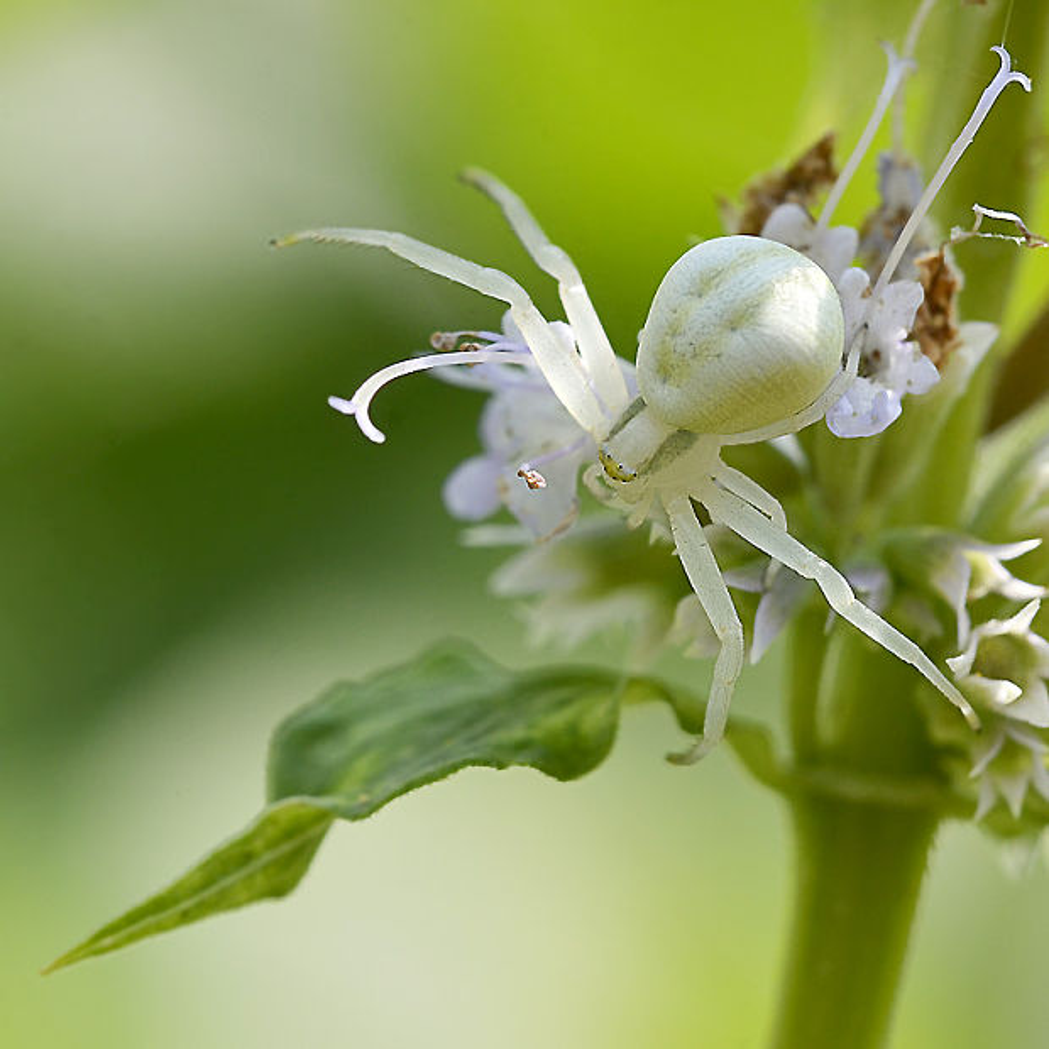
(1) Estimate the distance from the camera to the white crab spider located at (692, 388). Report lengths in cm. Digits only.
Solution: 7.7
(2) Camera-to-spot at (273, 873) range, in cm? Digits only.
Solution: 8.2
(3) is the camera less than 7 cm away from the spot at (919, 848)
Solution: no
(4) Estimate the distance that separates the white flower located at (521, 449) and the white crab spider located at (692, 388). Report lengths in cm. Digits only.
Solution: 1.3
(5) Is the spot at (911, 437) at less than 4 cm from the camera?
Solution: no
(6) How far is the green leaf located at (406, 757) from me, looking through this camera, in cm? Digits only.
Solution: 8.6
